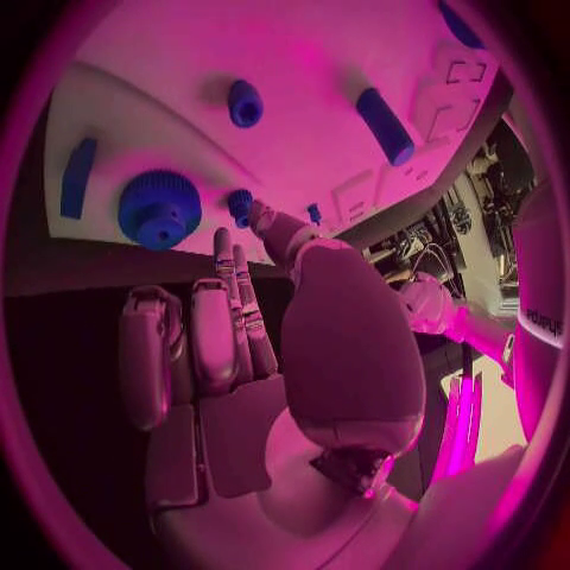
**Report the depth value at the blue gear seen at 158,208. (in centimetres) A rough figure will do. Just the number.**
8

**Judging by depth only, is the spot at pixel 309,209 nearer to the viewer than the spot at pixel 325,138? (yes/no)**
No

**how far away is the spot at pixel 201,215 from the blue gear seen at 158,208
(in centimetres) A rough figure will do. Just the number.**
4

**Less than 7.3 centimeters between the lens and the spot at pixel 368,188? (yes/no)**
No

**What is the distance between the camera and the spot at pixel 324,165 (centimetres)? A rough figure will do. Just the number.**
12

